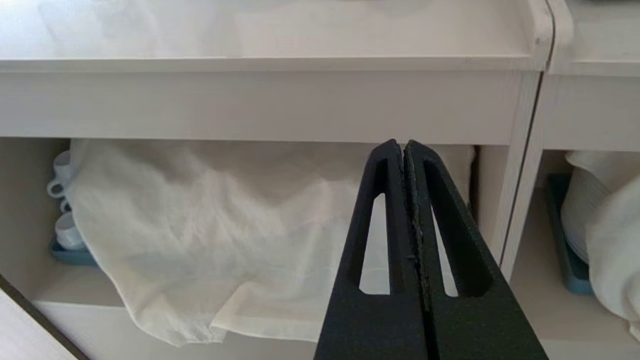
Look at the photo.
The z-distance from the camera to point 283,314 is 78 centimeters.
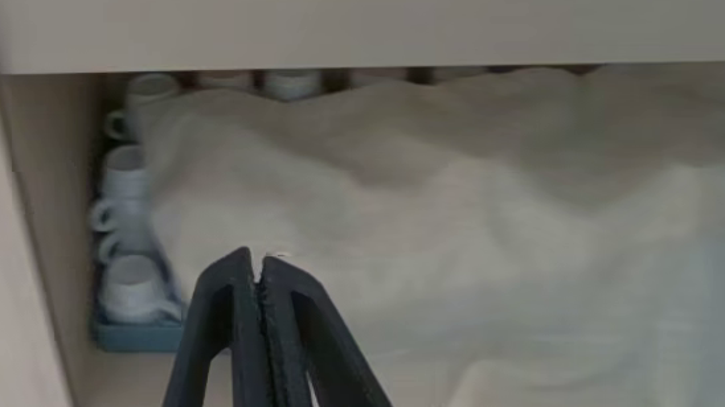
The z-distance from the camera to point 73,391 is 82 centimeters.
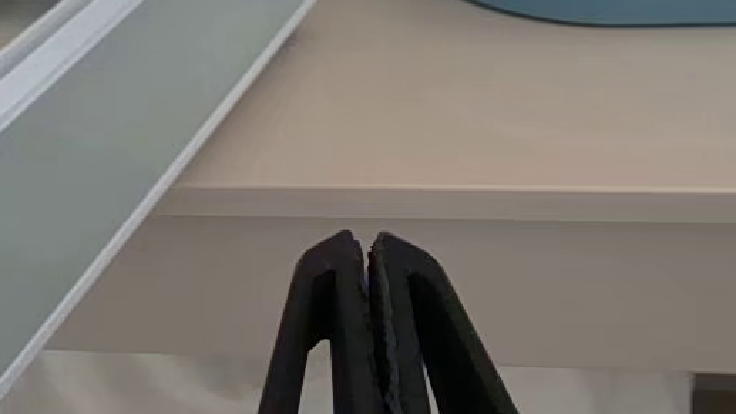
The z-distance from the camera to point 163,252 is 37 centimeters.
